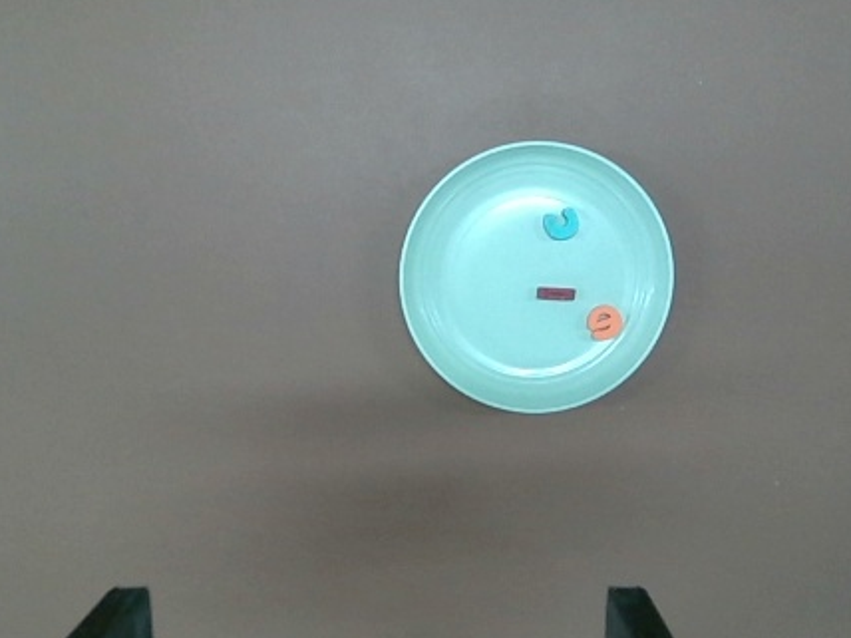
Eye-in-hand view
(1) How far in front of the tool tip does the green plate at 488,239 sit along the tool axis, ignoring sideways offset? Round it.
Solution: 0.42 meters
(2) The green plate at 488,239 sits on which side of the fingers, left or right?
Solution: right
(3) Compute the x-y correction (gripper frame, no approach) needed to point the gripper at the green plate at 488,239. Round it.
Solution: right 0.05 meters and up 0.08 meters
